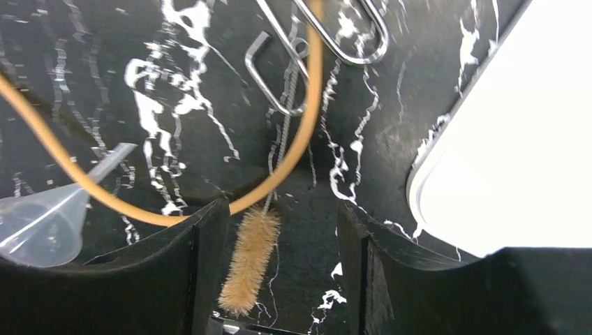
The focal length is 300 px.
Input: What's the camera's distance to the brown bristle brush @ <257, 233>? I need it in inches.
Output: 8.2 inches
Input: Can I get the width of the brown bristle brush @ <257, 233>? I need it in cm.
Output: 2.6 centimeters
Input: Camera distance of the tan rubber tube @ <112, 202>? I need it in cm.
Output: 20.9 centimeters
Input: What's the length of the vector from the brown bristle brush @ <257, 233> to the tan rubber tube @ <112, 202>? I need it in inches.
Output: 4.1 inches
